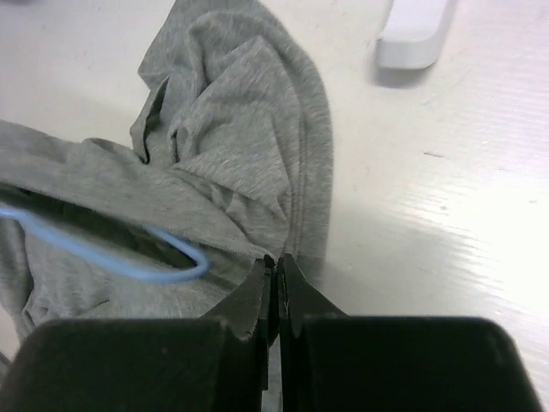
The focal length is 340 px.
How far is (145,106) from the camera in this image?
24.6cm

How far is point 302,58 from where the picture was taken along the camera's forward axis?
0.695 feet

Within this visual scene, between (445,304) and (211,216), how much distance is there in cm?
13.2

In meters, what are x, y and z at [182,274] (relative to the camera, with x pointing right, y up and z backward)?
(-0.049, -0.036, -0.182)

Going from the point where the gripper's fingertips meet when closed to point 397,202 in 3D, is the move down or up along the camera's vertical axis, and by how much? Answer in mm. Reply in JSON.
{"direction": "up", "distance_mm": 26}

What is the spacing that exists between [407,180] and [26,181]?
0.219 m

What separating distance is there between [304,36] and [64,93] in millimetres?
241

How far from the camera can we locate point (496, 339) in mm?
29

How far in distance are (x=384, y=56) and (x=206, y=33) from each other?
4.54 inches

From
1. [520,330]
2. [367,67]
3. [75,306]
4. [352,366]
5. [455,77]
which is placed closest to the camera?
[352,366]

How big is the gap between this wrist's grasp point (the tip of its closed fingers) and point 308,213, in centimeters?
5.8

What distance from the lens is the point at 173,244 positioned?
0.191m

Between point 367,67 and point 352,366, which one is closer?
point 352,366

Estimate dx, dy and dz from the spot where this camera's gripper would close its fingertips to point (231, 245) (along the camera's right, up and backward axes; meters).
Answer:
(-0.018, 0.005, -0.018)

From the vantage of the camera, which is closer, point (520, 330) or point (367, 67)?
point (520, 330)

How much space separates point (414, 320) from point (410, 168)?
16.9cm

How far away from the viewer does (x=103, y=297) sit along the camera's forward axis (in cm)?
22.6

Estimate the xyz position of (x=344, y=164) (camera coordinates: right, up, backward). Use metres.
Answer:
(0.045, 0.027, -0.200)

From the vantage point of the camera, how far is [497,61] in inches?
6.75

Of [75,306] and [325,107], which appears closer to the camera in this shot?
[325,107]

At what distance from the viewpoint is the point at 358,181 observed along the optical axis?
0.641ft

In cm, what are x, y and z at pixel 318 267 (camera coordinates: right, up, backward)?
(2.8, -3.5, -19.5)

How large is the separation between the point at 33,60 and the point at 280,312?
0.406m

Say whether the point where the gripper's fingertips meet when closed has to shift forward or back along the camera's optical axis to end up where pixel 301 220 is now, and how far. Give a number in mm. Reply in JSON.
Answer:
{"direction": "forward", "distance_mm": 48}

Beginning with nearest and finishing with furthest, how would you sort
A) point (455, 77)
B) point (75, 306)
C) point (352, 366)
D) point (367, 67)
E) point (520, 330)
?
point (352, 366), point (520, 330), point (455, 77), point (367, 67), point (75, 306)

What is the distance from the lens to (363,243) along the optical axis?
19.0 centimetres

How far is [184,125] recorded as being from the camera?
0.207m
